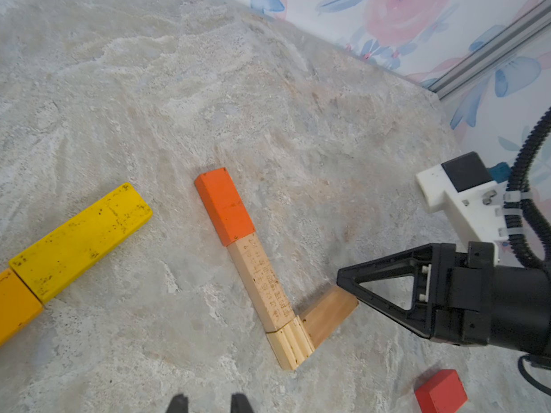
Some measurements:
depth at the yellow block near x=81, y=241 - 17 cm
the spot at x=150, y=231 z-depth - 21 cm
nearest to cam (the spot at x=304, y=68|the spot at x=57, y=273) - the spot at x=57, y=273
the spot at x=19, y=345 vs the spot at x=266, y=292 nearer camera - the spot at x=19, y=345
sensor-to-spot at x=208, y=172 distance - 25 cm
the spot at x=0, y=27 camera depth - 20 cm
